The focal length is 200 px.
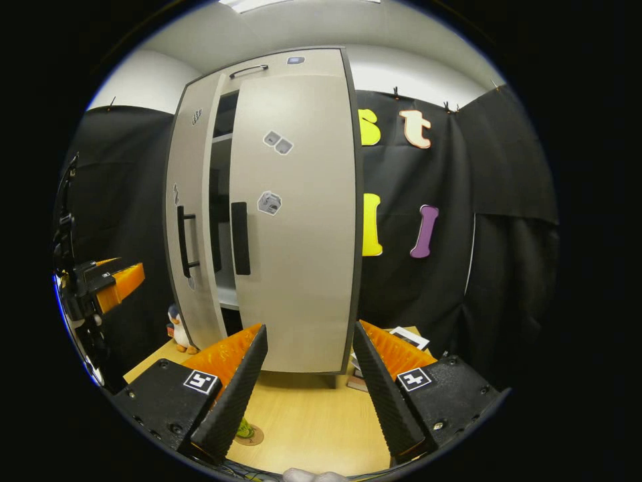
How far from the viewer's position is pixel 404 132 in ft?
2.818

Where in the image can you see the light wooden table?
(310, 422)

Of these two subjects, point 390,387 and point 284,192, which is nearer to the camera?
point 390,387

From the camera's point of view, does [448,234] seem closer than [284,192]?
No

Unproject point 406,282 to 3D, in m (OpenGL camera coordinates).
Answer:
(0.455, -0.233, -0.972)

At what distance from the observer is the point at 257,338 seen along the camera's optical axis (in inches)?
4.75

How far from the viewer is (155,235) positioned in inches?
27.47

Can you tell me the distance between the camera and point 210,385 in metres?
0.052

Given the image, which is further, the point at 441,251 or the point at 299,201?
the point at 441,251

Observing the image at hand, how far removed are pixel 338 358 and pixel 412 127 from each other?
49.28 inches

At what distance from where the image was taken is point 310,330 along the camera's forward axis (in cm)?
42.7

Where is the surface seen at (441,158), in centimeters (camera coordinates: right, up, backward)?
(69.1, 54.4, -87.1)

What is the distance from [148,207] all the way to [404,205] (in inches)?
48.10

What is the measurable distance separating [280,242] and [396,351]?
332 mm

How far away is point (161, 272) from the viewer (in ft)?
2.399

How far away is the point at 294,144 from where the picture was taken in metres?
0.361

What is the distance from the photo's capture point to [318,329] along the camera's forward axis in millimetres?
426

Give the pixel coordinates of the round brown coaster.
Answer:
[251, 436]

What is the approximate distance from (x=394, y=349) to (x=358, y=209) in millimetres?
329
